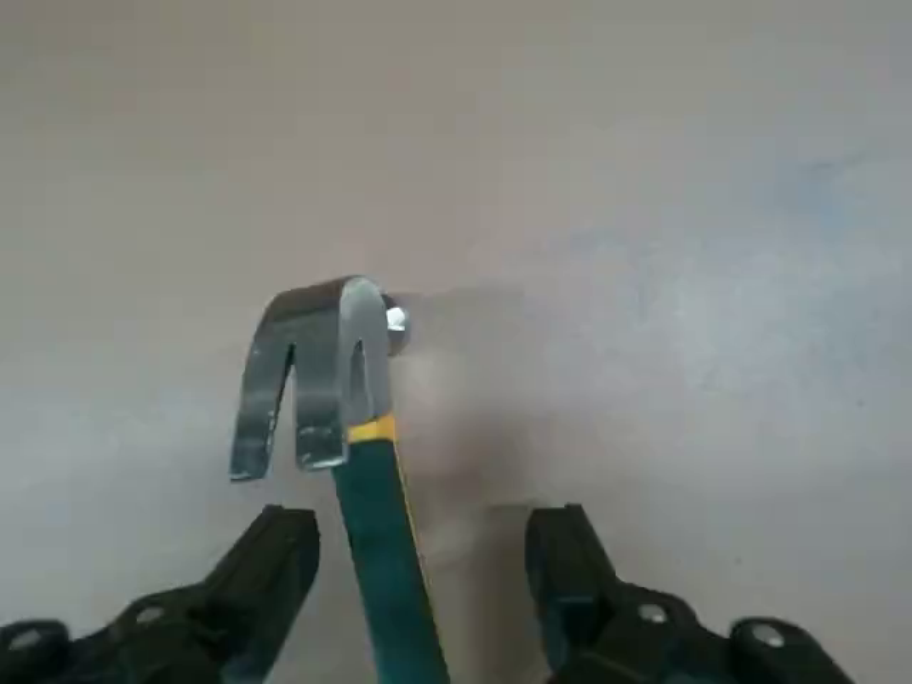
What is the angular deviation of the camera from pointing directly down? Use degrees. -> 10 degrees
